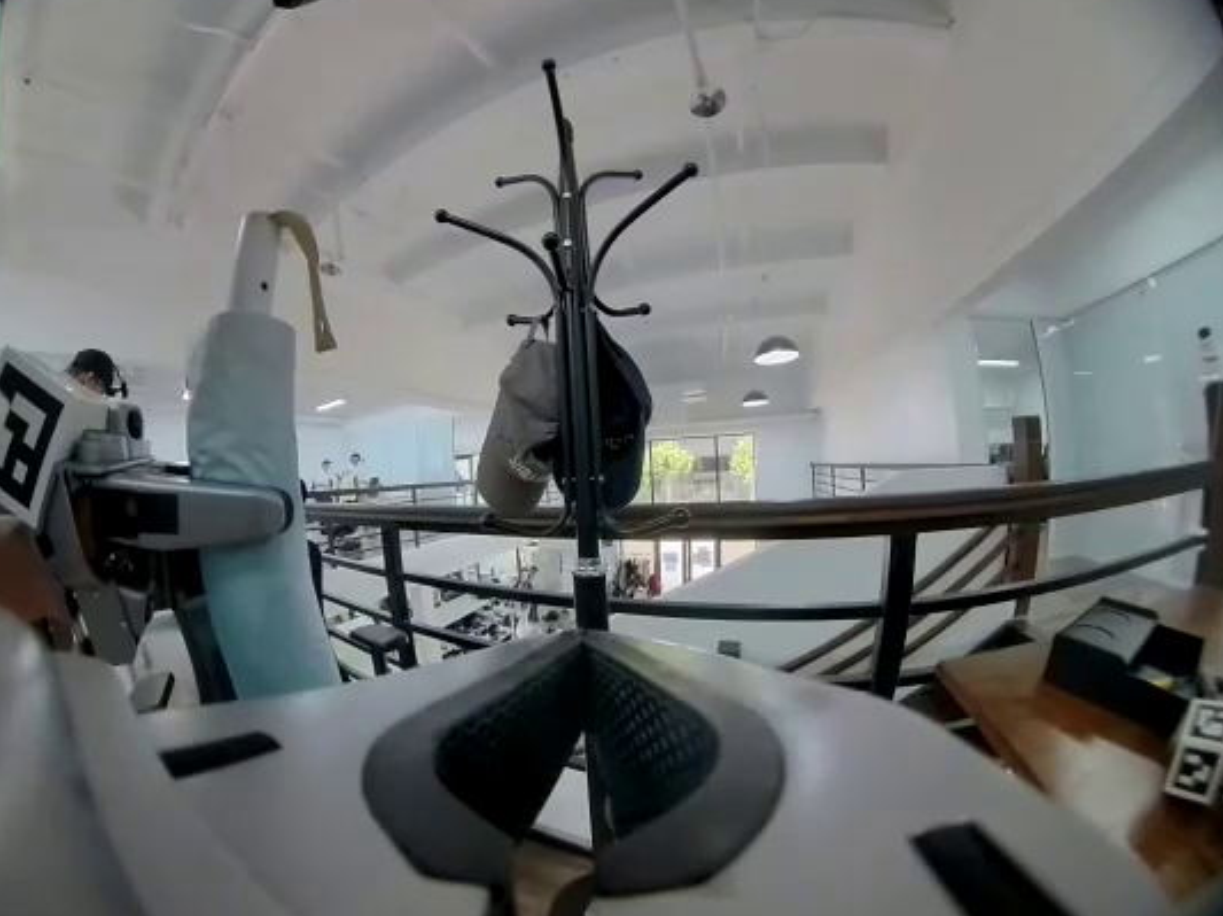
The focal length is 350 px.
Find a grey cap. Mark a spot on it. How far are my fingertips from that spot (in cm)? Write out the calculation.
Where the fingertips would meet: pixel (560, 634), depth ≈ 10.7 cm
Grey cap: pixel (519, 444), depth ≈ 45.9 cm
Ahead = object depth - fingertip depth = 45.9 - 10.7 = 35.2 cm
Right of the fingertips ≈ -7.7 cm
Down from the fingertips ≈ -9.0 cm
Total distance = sqrt(ahead^2 + right^2 + down^2) = sqrt(35.2^2 + (-7.7)^2 + (-9.0)^2) = 37.1 cm
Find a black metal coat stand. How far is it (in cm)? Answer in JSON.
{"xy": [570, 278], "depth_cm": 45.8}
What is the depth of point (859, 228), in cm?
277.5
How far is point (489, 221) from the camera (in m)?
3.081
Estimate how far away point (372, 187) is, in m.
2.301
